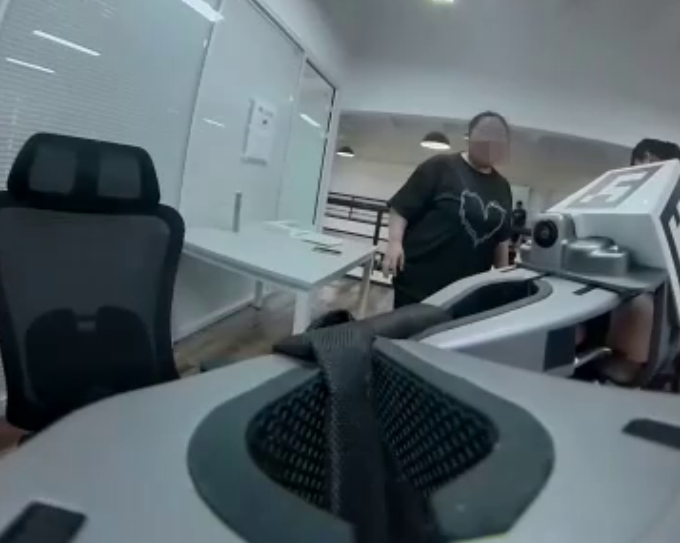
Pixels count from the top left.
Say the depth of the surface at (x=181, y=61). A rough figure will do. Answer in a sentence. Seen from the camera, the surface at (x=181, y=61) lies at a depth of 1.2 m.
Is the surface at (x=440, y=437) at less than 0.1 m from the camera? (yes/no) yes
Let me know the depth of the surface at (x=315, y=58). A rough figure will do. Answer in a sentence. Looking through the camera, the surface at (x=315, y=58) is about 2.3 m away.
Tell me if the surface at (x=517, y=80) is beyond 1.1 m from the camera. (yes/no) yes
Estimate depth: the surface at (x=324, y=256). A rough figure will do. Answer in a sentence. The surface at (x=324, y=256) has a depth from the camera of 1.5 m.
